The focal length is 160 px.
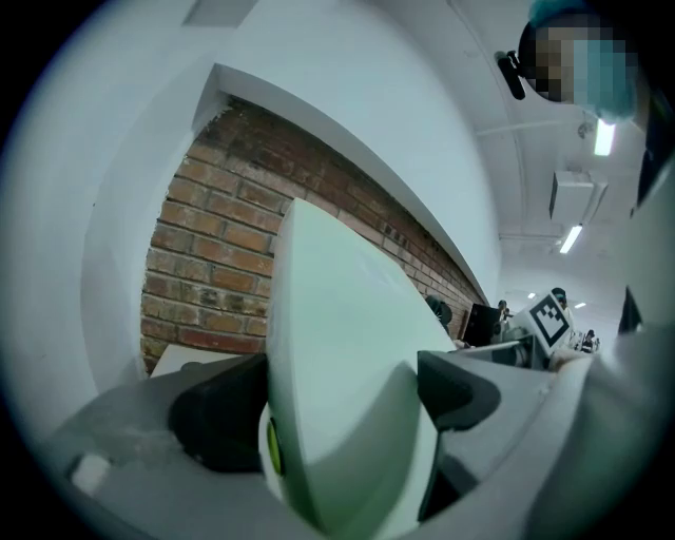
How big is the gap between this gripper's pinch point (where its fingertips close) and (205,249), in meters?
0.408

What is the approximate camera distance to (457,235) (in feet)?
2.515

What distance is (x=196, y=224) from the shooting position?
0.971 feet

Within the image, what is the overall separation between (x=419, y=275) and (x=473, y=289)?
56.22 inches

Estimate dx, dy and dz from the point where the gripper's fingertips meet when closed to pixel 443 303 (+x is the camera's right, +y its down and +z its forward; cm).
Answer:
(61.3, 13.1, 74.0)

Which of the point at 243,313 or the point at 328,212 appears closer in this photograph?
the point at 243,313

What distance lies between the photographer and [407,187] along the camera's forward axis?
1.572 feet

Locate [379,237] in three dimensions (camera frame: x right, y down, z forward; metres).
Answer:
(0.158, -0.141, 0.624)

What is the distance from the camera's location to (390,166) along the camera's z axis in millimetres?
416

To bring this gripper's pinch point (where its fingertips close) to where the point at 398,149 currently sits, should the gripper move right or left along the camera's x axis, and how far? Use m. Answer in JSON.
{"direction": "right", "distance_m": 0.180}

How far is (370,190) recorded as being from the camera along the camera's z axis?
1.867 feet

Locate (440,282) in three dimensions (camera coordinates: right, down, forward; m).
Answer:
(0.698, 0.066, 1.001)

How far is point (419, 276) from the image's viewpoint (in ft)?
2.716

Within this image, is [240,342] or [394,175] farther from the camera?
[394,175]

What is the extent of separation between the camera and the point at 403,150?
1.432 ft

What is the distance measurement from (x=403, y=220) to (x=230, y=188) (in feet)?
2.240

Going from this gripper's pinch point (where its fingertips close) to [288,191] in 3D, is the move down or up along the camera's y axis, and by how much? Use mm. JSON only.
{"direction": "up", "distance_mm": 284}

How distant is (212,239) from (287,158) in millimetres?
304

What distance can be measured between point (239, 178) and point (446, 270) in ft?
4.212

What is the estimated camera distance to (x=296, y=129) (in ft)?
1.257

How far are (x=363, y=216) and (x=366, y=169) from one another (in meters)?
0.167

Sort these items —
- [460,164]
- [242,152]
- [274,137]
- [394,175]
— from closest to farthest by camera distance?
[242,152] → [274,137] → [394,175] → [460,164]

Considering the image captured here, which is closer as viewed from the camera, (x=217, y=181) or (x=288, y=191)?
(x=217, y=181)

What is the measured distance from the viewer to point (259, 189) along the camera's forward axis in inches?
14.51

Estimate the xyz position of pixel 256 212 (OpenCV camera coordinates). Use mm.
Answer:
(-218, -158, 375)

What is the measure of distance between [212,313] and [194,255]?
0.152 metres

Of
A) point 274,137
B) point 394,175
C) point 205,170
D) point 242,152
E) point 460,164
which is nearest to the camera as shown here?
point 205,170
